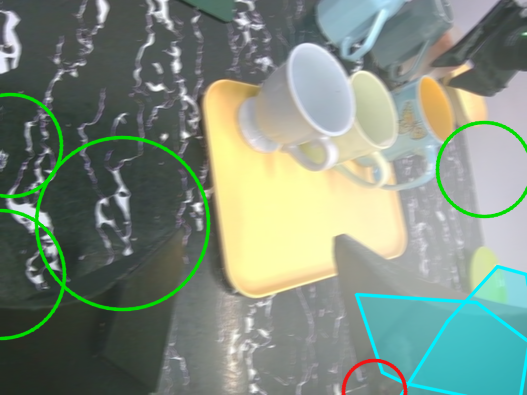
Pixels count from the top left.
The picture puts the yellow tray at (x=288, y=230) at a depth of 35 cm.
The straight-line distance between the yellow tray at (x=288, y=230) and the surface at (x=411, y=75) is 38 cm.
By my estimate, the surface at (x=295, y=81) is 31 cm from the camera.
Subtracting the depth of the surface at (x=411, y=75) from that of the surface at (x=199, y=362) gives -27 cm.
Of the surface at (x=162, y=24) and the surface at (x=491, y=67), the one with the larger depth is the surface at (x=491, y=67).
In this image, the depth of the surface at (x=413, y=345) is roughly 7 cm.
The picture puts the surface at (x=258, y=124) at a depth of 32 cm.
